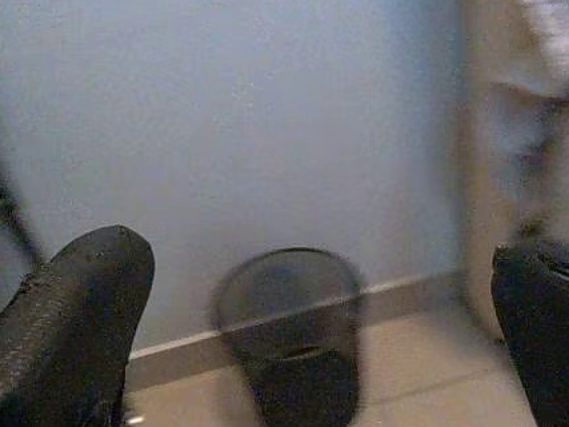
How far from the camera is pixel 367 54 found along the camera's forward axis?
2.756ft

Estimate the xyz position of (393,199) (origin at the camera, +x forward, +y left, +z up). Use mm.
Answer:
(959, -192, 24)

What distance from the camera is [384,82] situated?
86.2 centimetres

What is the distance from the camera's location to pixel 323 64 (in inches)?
32.92

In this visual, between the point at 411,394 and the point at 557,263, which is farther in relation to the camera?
the point at 411,394

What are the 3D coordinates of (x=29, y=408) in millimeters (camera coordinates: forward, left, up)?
(59, 28, -22)

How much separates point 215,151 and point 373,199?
28.9 centimetres

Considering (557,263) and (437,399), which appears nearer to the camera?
(557,263)

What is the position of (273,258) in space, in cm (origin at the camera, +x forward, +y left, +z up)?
(97.7, 1.9, -8.1)

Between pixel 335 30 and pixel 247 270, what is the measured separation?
0.435 metres

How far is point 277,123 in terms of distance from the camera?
2.836 feet

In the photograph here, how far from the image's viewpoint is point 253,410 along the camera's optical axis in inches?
39.35

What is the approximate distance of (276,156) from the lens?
888 mm

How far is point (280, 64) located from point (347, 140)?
0.167m

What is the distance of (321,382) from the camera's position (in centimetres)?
86.9

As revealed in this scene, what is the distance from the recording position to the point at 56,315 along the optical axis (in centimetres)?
6.7

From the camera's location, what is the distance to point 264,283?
1004 millimetres

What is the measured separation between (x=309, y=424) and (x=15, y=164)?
0.632 m

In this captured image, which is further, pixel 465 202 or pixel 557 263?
pixel 465 202

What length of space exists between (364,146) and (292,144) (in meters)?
0.121

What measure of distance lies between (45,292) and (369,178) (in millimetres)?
881
